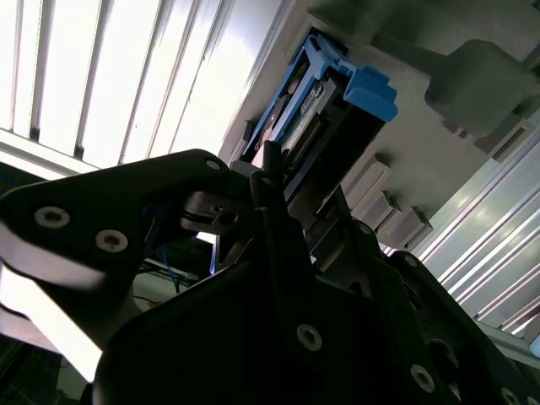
**What distance separates the surface at 42,148 from the camera?
(A) 6.3 centimetres
(B) 13.8 centimetres
(C) 2.9 centimetres
(D) 30.2 centimetres**
(D) 30.2 centimetres

**Please give distance of the surface at 273,44 from the surface at 476,256.
(A) 14.3 centimetres
(B) 29.8 centimetres
(C) 6.9 centimetres
(D) 62.0 centimetres**
(B) 29.8 centimetres

**What's the distance to the surface at 535,272 from the camera position?
(A) 36.1 centimetres
(B) 18.6 centimetres**
(A) 36.1 centimetres

